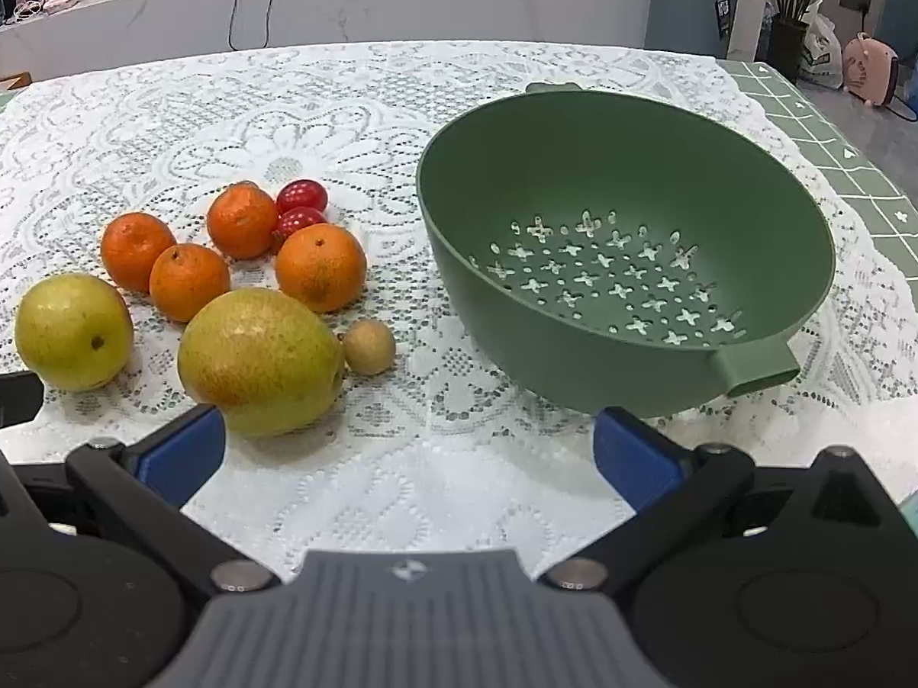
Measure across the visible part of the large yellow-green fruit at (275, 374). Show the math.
Real size ≈ 6.6 cm
Opposite edges: (200, 310), (321, 414)
Size in pixels = √((321 - 200)² + (414 - 310)²) = 160 px
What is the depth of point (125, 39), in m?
1.561
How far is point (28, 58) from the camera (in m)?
1.586
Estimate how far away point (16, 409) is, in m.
0.159
